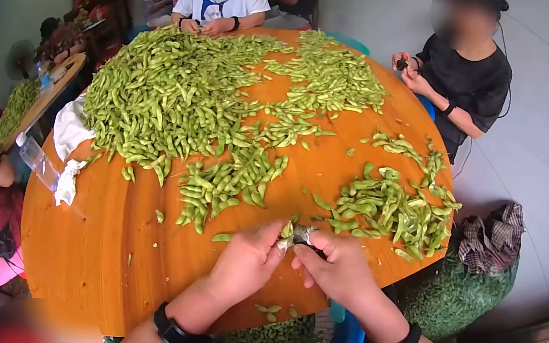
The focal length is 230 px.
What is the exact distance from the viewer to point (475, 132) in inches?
24.04

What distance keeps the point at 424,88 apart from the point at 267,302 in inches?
31.16

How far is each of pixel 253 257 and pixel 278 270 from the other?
0.090 metres

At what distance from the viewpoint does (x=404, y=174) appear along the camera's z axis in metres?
0.439

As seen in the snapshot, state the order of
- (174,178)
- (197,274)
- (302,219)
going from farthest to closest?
(174,178)
(302,219)
(197,274)

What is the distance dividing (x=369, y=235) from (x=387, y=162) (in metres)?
0.180

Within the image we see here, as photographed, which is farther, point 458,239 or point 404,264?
point 458,239

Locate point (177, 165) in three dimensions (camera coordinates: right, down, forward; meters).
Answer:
(-0.200, -0.013, 0.451)

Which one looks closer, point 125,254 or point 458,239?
point 125,254

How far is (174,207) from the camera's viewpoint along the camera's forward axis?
15.36 inches

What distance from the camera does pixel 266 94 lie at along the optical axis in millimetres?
609

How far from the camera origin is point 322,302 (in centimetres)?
30.0

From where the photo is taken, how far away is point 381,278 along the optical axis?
315 mm

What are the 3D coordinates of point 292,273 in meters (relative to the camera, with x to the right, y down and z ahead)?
(0.025, 0.152, 0.324)

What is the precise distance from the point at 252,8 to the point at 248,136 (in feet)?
2.851

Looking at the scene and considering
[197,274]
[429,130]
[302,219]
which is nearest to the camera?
[197,274]

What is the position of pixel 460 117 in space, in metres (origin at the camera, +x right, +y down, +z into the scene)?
(0.649, -0.198, 0.616)

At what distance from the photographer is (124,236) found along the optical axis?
0.351m

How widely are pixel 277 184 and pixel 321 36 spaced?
758mm

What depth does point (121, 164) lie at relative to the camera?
44.9 cm

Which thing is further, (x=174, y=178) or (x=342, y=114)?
(x=342, y=114)

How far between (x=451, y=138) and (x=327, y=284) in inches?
32.62

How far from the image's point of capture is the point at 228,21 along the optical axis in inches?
33.96
